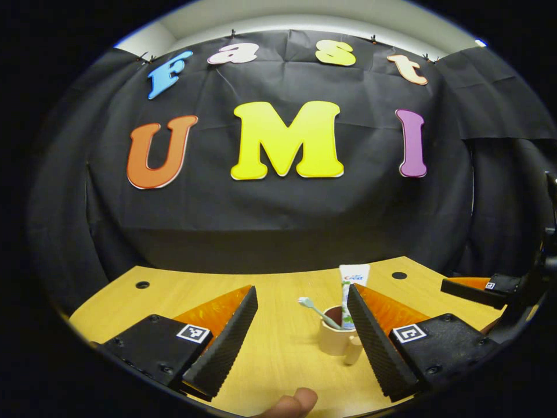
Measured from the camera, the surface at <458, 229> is 21.0 in away.
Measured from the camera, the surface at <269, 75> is 20.2 in away.
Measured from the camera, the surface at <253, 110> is 20.3 in away.
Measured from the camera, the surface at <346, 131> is 21.5 in away.
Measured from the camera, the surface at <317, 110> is 20.9 in away.
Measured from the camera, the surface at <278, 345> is 9.9 in away.
